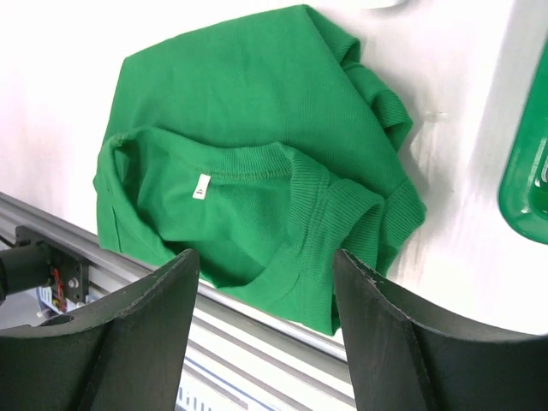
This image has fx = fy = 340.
Query: How far back from the lens is the spot at pixel x=395, y=301? (in cm)
Result: 8.8 cm
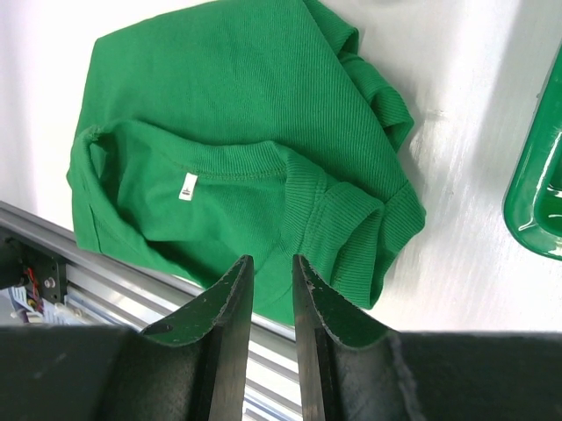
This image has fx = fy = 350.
Query: How far back from the lens is the spot at pixel x=500, y=52? (in cm)
Result: 17.5 cm
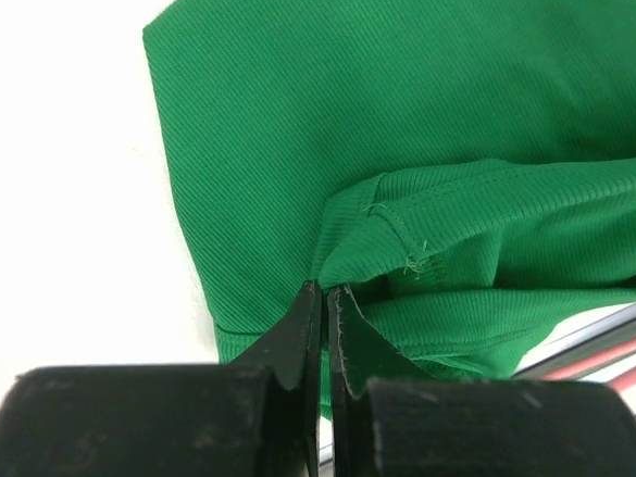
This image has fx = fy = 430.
Query: How far back from the lens is the spot at pixel x=406, y=12? (in cm)
Result: 14.1 cm
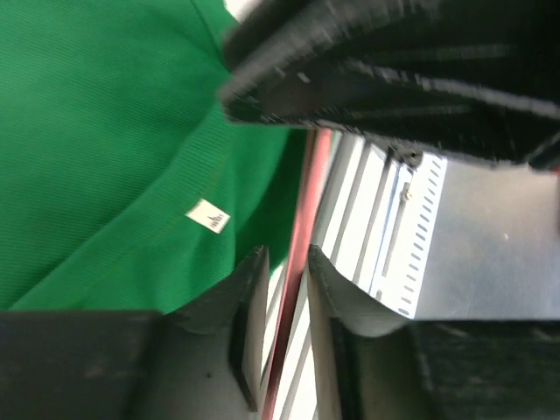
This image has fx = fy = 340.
Query: How far back from the lens is the spot at pixel x=332, y=45? (in cm)
Result: 7.2 cm
